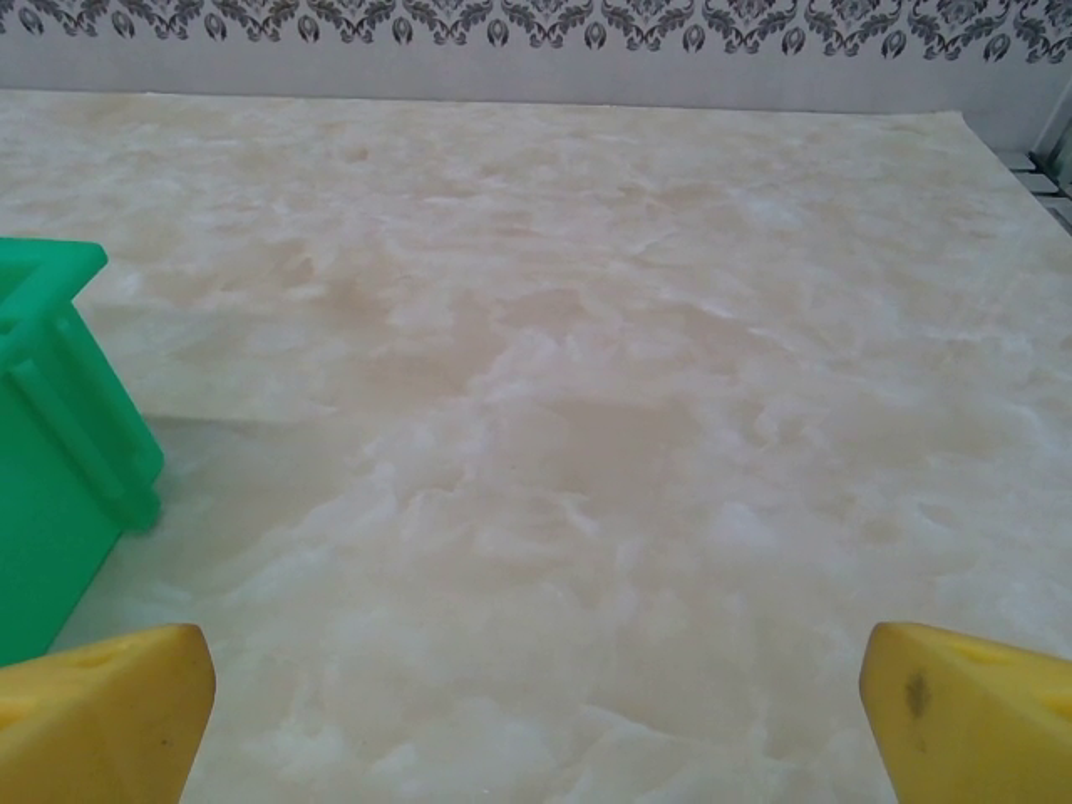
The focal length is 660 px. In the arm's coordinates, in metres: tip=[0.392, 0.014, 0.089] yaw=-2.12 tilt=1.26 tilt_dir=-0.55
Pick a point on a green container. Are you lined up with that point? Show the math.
Green container: at (51, 443)
Spot straight below the gripper: below the picture
Error right in the picture ≈ -0.120 m
Error up in the picture ≈ 0.067 m
Picture right, in the arm's axes = (cos(yaw), sin(yaw)) = (cos(-2.12), sin(-2.12)) = (-0.522, -0.853)
Picture up, in the arm's axes = (-sin(yaw), cos(yaw)) = (0.853, -0.522)
Move = error right × picture right + error up × picture up = -0.120 × (-0.522, -0.853) + 0.067 × (0.853, -0.522) = (0.120, 0.067) m
Goal = tip + move = (0.392, 0.014) + (0.120, 0.067) = (0.512, 0.081) m
Length of the move = √(0.120² + 0.067²) = 0.137 m
Lined up (within 0.02 m)? 0.137 ≥ 0.02, so no
